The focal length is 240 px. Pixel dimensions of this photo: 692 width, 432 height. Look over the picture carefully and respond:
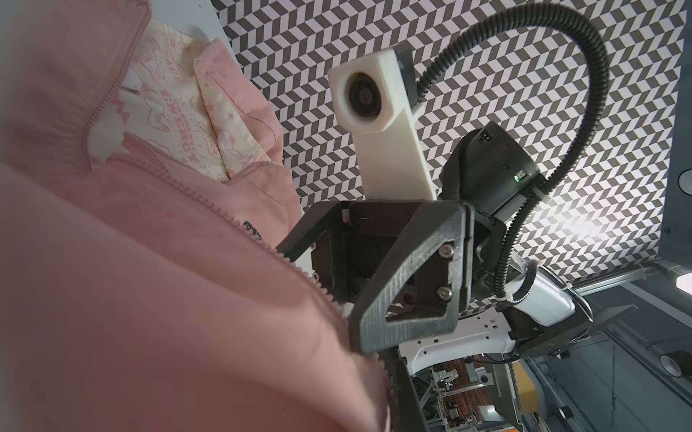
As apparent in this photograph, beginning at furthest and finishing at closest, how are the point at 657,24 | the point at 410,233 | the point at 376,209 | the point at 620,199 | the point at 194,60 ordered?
the point at 620,199 → the point at 657,24 → the point at 194,60 → the point at 376,209 → the point at 410,233

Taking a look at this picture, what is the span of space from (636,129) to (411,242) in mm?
776

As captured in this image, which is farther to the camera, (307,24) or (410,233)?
(307,24)

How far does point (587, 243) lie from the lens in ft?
2.174

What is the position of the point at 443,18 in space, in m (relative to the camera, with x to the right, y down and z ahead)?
(0.148, -0.416, 0.492)

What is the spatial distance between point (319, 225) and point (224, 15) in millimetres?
623

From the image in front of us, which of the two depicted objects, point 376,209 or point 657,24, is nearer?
point 376,209

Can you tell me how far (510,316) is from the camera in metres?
0.387

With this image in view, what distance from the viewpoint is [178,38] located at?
0.328 metres

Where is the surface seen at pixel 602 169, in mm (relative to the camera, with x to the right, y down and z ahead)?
(561, -156, 586)

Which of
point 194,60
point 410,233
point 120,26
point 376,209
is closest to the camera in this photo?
point 410,233

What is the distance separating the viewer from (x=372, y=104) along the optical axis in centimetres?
12.2

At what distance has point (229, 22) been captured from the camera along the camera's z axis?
500 millimetres

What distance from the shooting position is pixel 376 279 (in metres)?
0.086

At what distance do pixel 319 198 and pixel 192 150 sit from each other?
0.370m

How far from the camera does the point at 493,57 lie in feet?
1.688

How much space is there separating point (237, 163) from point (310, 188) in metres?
0.302

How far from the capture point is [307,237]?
0.119 m

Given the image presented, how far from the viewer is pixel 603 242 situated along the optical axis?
25.88 inches

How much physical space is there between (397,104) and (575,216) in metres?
0.735

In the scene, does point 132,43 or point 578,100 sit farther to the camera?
point 578,100

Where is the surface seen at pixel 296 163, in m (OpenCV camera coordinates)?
(-0.187, -0.170, 0.607)

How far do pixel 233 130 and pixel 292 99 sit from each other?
0.273m
